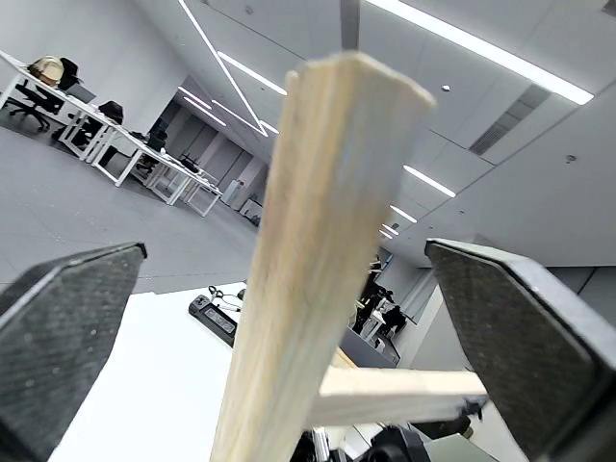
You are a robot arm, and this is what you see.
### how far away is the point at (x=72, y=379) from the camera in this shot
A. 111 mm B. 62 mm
B

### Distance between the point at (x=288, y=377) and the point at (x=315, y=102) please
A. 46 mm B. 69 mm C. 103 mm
B

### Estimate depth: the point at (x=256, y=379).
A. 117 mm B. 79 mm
B

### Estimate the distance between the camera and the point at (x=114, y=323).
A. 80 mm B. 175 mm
A

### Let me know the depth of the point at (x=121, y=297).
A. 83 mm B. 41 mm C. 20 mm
A

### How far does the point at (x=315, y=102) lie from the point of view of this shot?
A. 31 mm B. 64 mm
B

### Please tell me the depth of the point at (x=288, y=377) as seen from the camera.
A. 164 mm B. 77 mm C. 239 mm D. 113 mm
B

